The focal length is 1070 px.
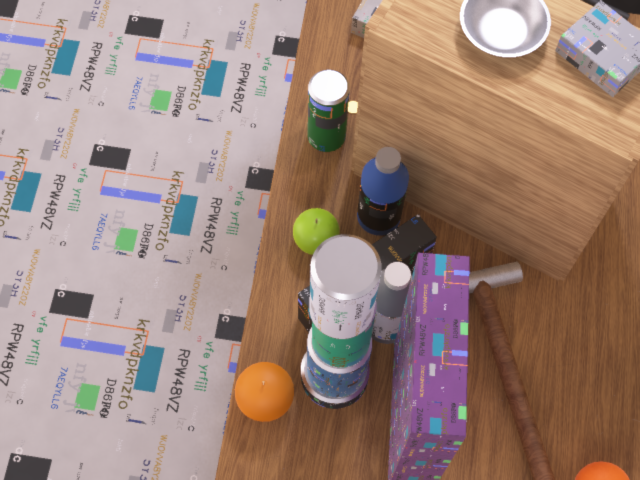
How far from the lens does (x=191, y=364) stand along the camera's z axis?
2.214 metres

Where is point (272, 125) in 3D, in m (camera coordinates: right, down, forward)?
(-0.108, -0.261, 2.443)

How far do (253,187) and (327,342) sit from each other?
1276mm

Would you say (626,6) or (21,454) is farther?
(21,454)

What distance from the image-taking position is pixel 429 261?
109.2 centimetres

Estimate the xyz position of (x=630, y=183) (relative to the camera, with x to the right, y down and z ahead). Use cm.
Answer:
(42.6, -7.7, 146.8)

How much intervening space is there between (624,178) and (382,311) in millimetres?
319

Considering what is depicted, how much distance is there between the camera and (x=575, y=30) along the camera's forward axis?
1.125 meters

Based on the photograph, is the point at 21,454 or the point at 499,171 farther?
the point at 21,454

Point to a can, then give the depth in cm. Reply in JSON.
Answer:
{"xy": [344, 285], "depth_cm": 98.3}

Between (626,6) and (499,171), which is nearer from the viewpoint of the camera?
(499,171)

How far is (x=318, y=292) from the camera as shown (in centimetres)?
99.8

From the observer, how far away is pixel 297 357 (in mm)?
1360

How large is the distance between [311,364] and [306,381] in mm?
80

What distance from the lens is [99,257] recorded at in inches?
90.76

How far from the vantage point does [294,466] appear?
4.281 feet

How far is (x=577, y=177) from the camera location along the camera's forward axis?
1.178 metres

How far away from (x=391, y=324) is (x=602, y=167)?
323mm
